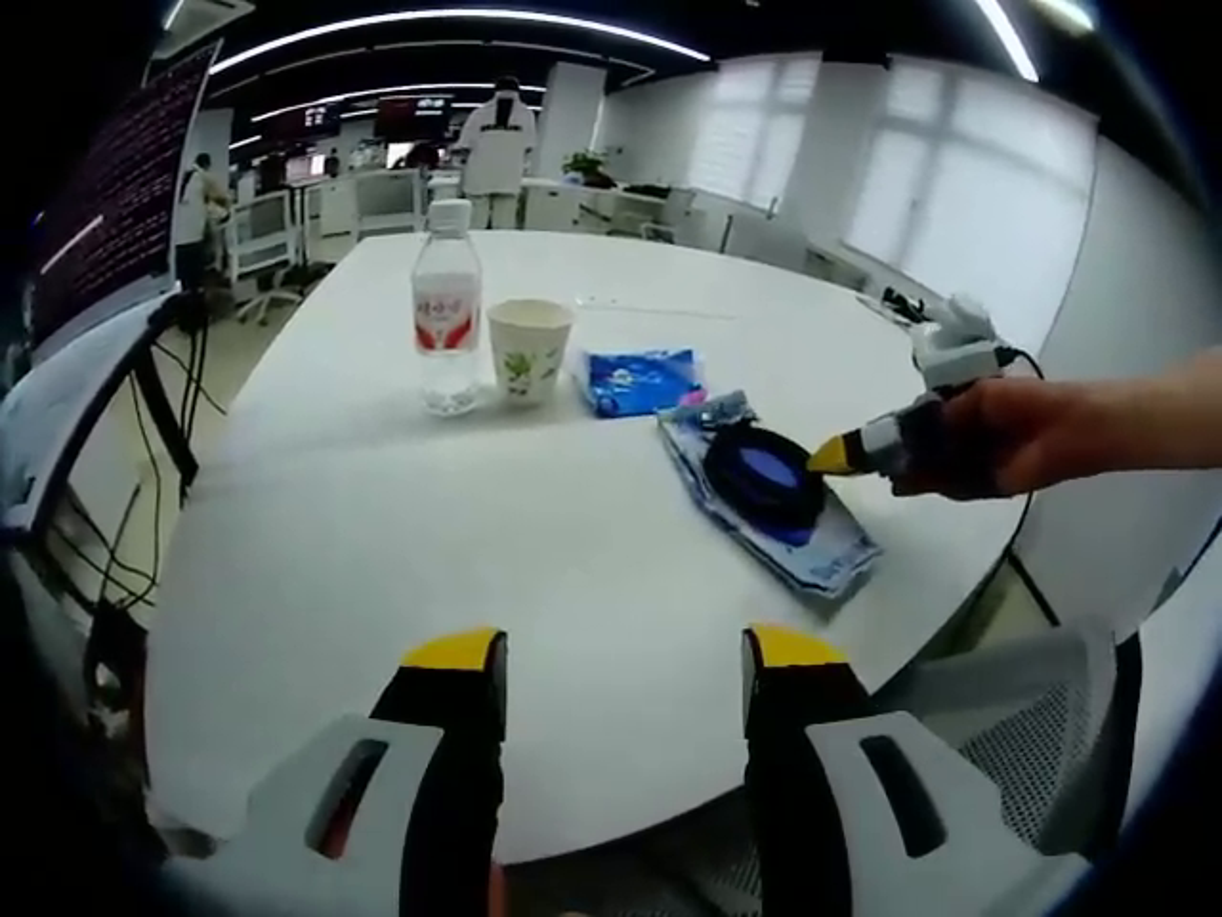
**If a scanner read the photo column by column starting from the left, which would it reach first: the small blue packet at x=652, y=381 or the bottle at x=447, y=276?
A) the bottle B) the small blue packet**
A) the bottle

**Which sits closer to the frame's right border: the bottle at x=447, y=276 or the small blue packet at x=652, y=381?
A) the small blue packet B) the bottle**
A) the small blue packet

